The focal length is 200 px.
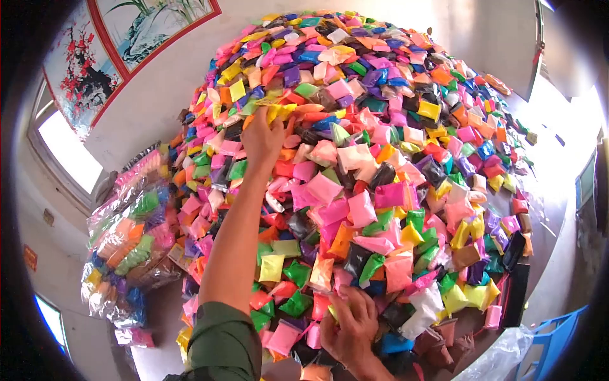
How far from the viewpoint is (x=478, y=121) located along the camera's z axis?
1.341ft

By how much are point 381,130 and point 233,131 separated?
395 mm

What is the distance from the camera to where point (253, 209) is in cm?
30.5

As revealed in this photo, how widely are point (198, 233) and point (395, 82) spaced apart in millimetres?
681

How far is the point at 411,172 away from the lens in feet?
1.287

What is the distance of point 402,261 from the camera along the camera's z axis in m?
0.287

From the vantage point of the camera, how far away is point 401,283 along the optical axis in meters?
0.285

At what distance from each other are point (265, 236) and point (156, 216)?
0.378 metres

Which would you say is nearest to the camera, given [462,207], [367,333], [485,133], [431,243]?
[367,333]

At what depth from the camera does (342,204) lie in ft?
1.182

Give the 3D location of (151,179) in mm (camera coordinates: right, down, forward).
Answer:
(-547, -27, 485)

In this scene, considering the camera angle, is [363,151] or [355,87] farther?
[355,87]

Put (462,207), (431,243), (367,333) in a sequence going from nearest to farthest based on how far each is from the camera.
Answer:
1. (367,333)
2. (431,243)
3. (462,207)

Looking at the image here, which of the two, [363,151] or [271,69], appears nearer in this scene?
[363,151]

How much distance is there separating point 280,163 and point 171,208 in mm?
445

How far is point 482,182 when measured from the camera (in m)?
0.380

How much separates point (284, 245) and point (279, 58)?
0.511 metres

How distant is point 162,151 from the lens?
66.9 cm

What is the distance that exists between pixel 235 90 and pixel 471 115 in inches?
27.92

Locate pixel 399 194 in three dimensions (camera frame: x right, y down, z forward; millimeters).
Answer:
(151, 12, 322)

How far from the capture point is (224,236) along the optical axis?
0.845 feet

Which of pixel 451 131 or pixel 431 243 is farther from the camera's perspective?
pixel 451 131

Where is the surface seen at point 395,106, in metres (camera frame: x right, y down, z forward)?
(0.230, -0.230, 0.483)
